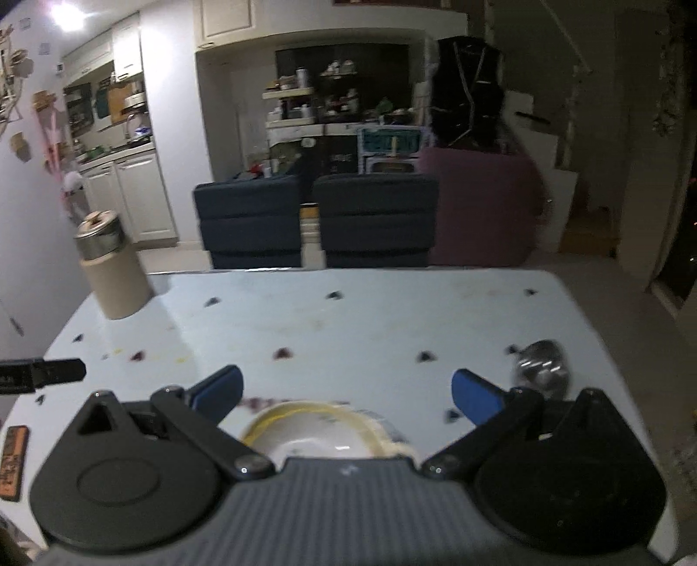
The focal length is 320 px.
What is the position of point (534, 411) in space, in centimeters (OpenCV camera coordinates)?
(5.0, 3.1, 7.2)

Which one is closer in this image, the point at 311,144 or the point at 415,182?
the point at 415,182

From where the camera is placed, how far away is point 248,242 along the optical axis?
1.068m

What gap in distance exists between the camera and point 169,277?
0.713 metres

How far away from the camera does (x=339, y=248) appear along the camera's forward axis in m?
1.051

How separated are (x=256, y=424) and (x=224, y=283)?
16.50 inches

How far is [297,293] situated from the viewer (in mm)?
644

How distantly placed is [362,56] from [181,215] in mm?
1789

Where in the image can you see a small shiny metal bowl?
(540, 368)

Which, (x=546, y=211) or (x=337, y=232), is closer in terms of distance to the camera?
(x=337, y=232)

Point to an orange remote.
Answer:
(13, 461)

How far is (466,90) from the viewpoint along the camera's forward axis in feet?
5.027

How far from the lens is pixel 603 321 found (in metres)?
1.544

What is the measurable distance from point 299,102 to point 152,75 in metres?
1.094

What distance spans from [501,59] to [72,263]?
2427 millimetres

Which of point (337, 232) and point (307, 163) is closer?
point (337, 232)

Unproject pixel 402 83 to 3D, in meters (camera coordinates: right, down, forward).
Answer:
(0.384, -1.506, 1.915)

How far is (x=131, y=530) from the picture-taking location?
3.2 centimetres

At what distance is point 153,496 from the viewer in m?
0.040
